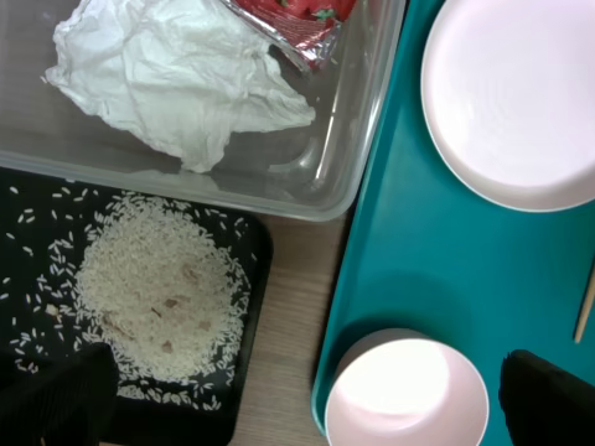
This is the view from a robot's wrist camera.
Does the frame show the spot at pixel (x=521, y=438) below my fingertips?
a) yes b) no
a
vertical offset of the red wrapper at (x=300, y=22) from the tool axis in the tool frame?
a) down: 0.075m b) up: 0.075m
b
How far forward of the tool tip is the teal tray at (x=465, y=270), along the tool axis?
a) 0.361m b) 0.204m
b
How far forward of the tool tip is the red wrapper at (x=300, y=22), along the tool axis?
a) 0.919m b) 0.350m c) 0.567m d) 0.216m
d
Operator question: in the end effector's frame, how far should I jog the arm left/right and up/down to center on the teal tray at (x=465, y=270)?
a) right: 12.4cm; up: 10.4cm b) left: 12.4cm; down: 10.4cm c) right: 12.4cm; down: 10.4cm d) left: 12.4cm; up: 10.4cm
c
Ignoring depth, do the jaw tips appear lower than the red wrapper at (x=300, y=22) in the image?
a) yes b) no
a
